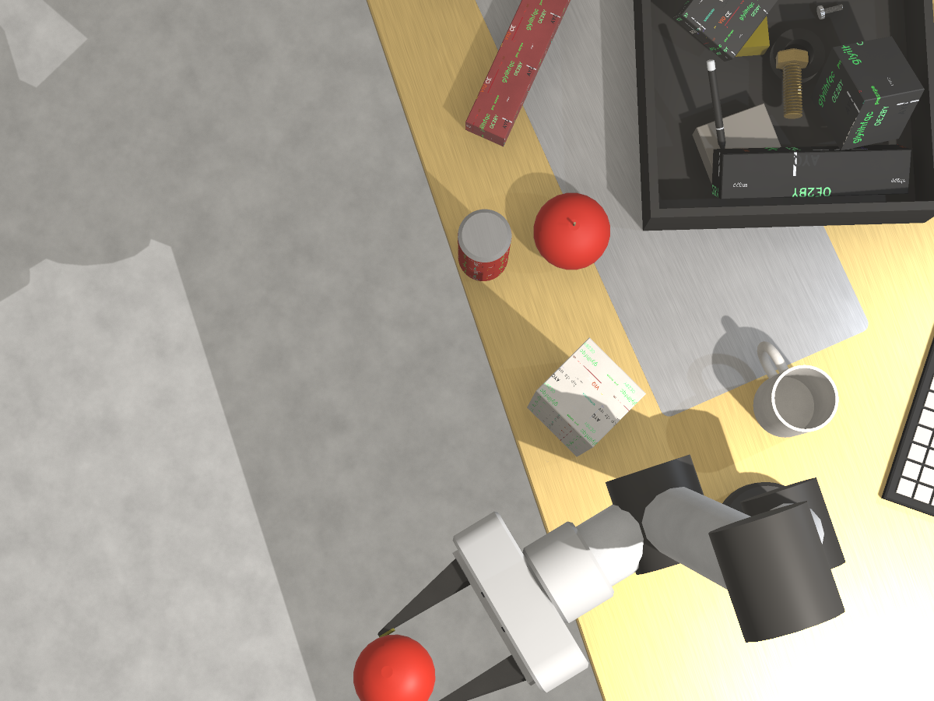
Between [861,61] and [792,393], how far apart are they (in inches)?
13.67

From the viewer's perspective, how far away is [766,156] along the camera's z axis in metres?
1.673

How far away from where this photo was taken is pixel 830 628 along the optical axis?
5.565 feet

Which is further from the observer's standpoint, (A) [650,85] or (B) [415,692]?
(A) [650,85]

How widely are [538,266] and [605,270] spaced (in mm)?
70

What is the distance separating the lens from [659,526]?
1329mm

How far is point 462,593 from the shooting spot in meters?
2.603

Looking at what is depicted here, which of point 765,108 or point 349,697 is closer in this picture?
point 765,108

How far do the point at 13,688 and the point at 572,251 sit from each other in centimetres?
138.6

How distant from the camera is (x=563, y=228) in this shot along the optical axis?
5.465 feet

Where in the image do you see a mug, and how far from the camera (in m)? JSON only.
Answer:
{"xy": [793, 396], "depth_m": 1.717}

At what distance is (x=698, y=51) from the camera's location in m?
1.757

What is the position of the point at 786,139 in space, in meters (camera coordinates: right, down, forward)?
(0.341, -0.226, 1.747)

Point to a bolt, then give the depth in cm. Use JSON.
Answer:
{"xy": [791, 79], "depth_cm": 170.8}

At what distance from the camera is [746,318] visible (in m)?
1.730

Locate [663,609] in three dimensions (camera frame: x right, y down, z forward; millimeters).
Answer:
(204, 269, 1698)

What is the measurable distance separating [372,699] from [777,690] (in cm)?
52.4

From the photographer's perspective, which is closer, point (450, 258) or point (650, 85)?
point (650, 85)

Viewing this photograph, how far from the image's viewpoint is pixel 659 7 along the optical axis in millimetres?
1762
